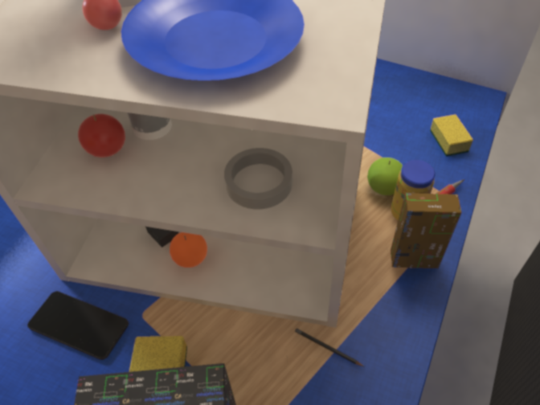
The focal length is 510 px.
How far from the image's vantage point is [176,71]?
21.27 inches

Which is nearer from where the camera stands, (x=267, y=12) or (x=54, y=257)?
(x=267, y=12)

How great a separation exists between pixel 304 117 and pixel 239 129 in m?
0.313

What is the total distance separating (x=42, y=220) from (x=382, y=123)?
28.28 inches

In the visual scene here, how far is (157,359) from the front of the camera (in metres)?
0.778

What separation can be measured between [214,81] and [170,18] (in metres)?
0.127

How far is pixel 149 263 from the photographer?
2.995 feet

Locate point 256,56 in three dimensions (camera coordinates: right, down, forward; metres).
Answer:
(-0.014, -0.162, 0.569)

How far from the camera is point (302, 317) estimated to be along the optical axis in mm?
834

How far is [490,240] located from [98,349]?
4.809 ft

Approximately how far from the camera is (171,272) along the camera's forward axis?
35.41 inches

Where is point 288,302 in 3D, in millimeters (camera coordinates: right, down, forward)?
(31, 167, 852)

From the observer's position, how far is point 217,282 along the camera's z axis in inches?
34.73

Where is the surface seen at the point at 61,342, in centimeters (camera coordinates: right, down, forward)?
(-33.2, 22.4, 83.9)

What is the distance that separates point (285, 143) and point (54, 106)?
0.356 meters

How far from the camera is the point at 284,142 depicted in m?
0.790

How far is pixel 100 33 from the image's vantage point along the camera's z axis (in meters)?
0.615

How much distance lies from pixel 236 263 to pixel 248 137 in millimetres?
236

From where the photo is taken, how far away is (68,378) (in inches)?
31.79
